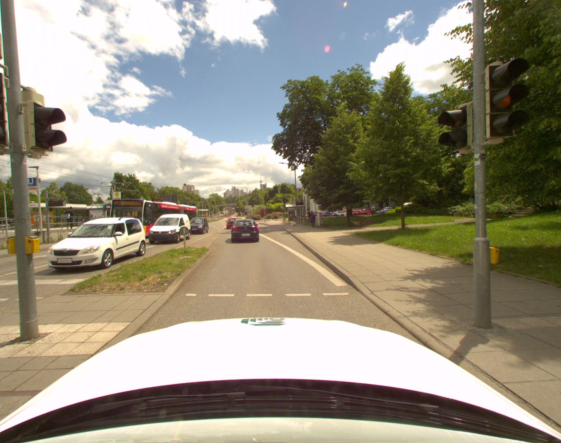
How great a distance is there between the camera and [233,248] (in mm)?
13095

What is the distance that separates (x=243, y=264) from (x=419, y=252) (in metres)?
5.73

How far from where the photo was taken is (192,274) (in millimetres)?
7053

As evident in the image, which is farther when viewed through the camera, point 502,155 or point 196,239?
point 196,239

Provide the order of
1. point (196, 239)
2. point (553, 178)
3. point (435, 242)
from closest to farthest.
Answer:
1. point (553, 178)
2. point (435, 242)
3. point (196, 239)

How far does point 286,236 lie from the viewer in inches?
771

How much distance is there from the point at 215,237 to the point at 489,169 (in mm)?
16634

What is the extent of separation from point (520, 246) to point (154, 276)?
956 centimetres

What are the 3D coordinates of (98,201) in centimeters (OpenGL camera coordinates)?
(-4607, 488, -6404)

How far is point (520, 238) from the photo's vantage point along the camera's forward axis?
873 centimetres

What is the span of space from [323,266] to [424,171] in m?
10.3

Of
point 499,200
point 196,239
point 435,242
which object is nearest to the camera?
point 499,200

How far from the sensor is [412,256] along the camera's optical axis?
8563mm

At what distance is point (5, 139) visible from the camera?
112 inches

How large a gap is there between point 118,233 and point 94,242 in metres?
0.93

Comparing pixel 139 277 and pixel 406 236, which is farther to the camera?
pixel 406 236

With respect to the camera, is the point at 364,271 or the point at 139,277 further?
the point at 364,271

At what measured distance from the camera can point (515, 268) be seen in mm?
6120

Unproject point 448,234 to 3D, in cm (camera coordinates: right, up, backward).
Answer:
(665, -51, -1134)

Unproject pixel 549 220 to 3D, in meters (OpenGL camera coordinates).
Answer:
(10.72, 0.05, -11.72)

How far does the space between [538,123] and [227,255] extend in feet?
30.6

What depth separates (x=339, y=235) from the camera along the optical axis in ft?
53.7

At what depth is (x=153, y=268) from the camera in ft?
22.7
